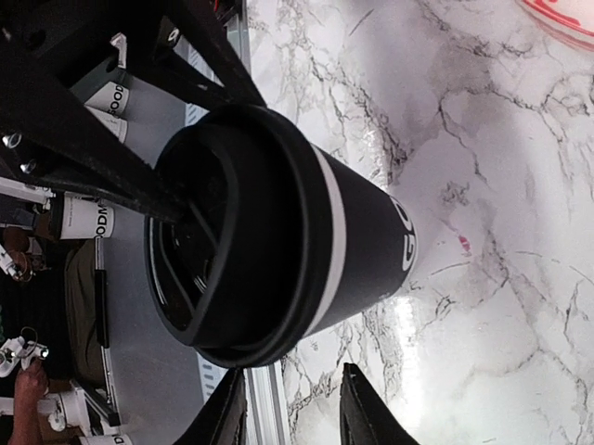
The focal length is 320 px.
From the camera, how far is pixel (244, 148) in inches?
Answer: 3.2in.
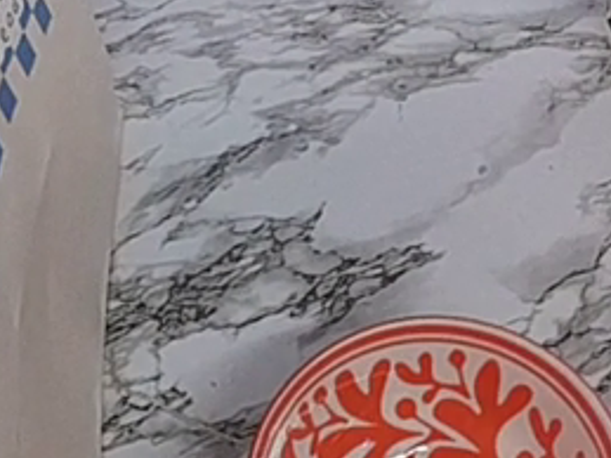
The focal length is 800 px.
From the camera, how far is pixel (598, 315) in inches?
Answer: 12.5in.
